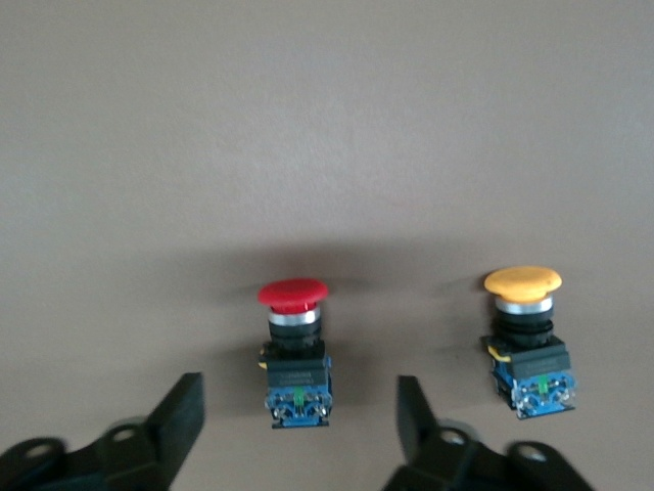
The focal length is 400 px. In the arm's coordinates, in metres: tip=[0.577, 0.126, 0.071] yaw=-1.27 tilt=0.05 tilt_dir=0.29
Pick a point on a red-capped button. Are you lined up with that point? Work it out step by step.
Red-capped button: pixel (296, 296)
Where the gripper would land: (309, 349)
Error right in the picture ≈ -0.006 m
Error up in the picture ≈ 0.030 m
Picture right, in the arm's axes = (cos(yaw), sin(yaw)) = (cos(-1.27), sin(-1.27)) = (0.296, -0.955)
Picture up, in the arm's axes = (-sin(yaw), cos(yaw)) = (0.955, 0.296)
Move = error right · picture right + error up · picture up = -0.006 · (0.296, -0.955) + 0.030 · (0.955, 0.296) = (0.027, 0.015) m
New position = tip + move = (0.577, 0.126) + (0.027, 0.015) = (0.604, 0.141) m
Distance to move = √(0.027² + 0.015²) = 0.031 m
Lined up (within 0.02 m)? 0.031 ≥ 0.02, so no
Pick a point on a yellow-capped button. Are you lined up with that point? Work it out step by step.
Yellow-capped button: pixel (521, 283)
Where the gripper would land: (309, 349)
Error right in the picture ≈ 0.116 m
Error up in the picture ≈ 0.035 m
Picture right, in the arm's axes = (cos(yaw), sin(yaw)) = (cos(-1.27), sin(-1.27)) = (0.296, -0.955)
Picture up, in the arm's axes = (-sin(yaw), cos(yaw)) = (0.955, 0.296)
Move = error right · picture right + error up · picture up = 0.116 · (0.296, -0.955) + 0.035 · (0.955, 0.296) = (0.068, -0.100) m
New position = tip + move = (0.577, 0.126) + (0.068, -0.100) = (0.645, 0.026) m
Distance to move = √(0.068² + (-0.100)²) = 0.121 m
Lined up (within 0.02 m)? 0.121 ≥ 0.02, so no
